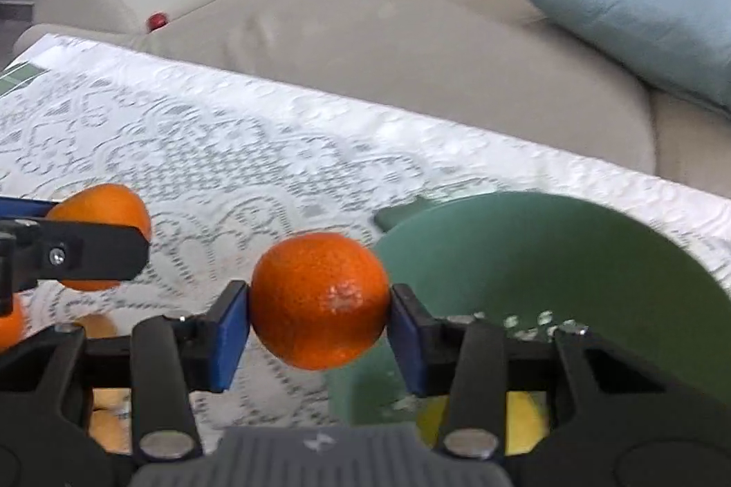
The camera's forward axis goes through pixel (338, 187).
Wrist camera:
Express the location of the mandarin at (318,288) relative to the camera as a 3D vector in millimetres, with the axes being x forward, y right, z up.

121, -1, -27

